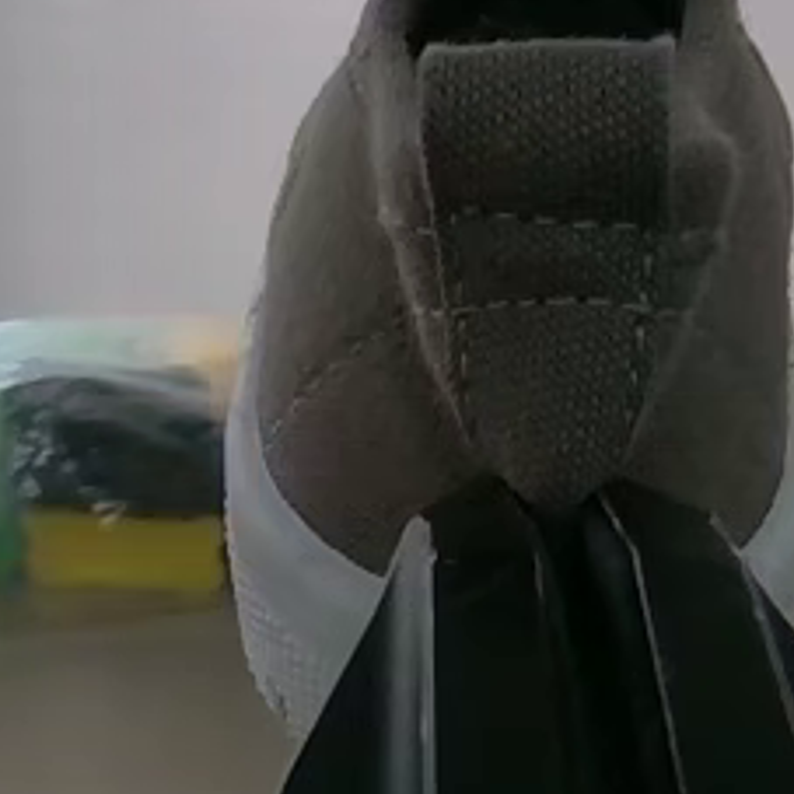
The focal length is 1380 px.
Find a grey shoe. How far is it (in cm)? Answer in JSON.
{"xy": [529, 229], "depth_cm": 9.3}
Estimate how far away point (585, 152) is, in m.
0.094
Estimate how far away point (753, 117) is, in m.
0.102
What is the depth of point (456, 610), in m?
0.076
